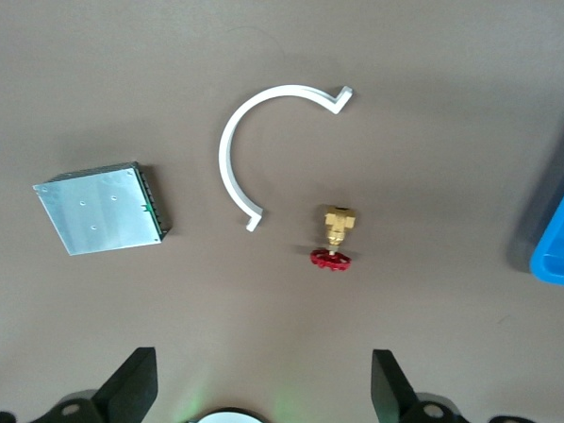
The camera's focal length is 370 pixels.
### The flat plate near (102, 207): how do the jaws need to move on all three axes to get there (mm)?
210 mm left / 66 mm up / 276 mm forward

